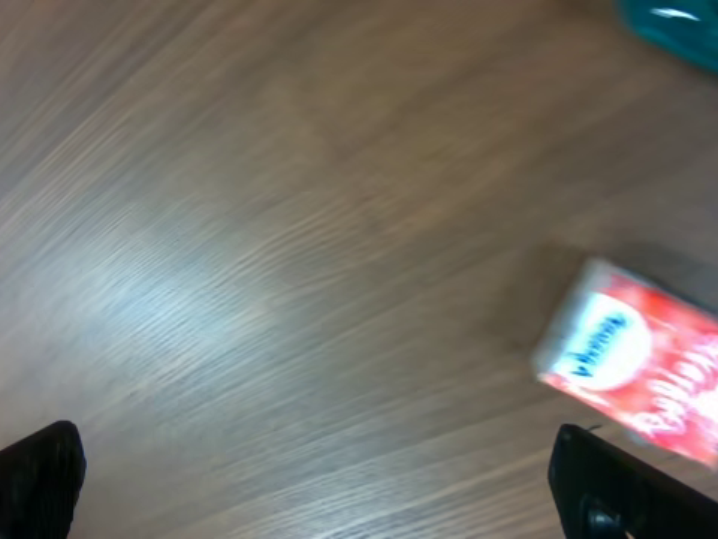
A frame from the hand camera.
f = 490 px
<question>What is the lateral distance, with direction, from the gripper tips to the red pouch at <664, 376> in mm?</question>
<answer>right 126 millimeters</answer>
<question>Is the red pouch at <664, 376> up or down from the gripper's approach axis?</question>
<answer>down</answer>
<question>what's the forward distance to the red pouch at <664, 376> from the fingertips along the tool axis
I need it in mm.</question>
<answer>72 millimeters</answer>
